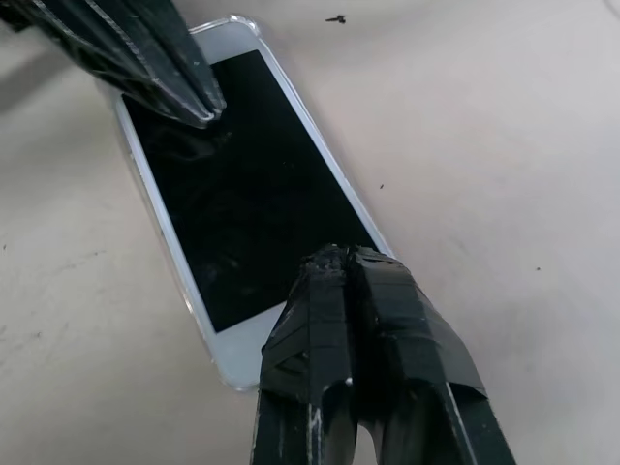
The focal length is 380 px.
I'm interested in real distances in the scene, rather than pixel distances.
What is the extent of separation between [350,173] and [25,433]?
123 mm

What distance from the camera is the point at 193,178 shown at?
4.70 inches

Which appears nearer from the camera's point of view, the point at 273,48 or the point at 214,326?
the point at 214,326

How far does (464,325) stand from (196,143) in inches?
3.99

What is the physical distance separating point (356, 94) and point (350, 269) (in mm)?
86

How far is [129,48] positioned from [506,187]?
0.13m

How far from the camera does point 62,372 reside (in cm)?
11.1

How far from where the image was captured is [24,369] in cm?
11.1

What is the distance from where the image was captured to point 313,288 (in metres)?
0.07

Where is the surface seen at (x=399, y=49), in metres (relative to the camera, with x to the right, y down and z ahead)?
(0.038, -0.073, 0.152)

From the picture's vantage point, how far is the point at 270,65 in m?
0.14

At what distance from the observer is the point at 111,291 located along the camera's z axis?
116mm

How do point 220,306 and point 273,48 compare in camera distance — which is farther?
point 273,48

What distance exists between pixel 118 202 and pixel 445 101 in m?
0.12

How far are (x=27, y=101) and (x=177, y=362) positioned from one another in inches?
4.26

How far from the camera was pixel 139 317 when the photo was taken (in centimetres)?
11.4

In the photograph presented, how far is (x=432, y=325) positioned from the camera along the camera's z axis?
63 mm

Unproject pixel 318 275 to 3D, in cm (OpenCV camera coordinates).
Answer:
(0.3, 0.9, 7.6)

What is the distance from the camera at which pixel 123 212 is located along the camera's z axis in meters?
0.12

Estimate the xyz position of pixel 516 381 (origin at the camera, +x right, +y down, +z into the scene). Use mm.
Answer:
(63, 44, 112)
